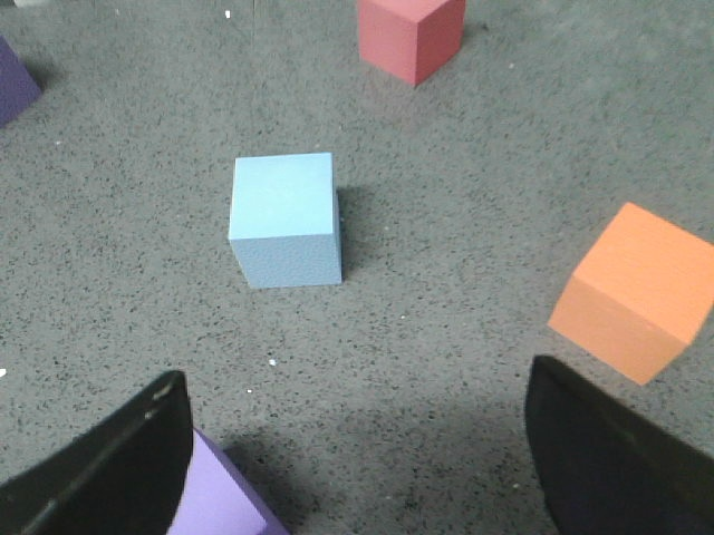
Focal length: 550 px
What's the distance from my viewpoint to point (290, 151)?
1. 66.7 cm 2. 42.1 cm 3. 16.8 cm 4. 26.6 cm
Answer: 2
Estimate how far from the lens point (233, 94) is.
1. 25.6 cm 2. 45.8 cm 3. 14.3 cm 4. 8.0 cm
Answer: 2
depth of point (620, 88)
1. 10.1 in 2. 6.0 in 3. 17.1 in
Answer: 3
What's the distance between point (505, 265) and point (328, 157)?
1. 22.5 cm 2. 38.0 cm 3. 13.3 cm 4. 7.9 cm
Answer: 3
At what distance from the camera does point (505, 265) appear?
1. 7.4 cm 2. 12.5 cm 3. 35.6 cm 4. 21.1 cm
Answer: 3
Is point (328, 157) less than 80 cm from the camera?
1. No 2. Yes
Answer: 2
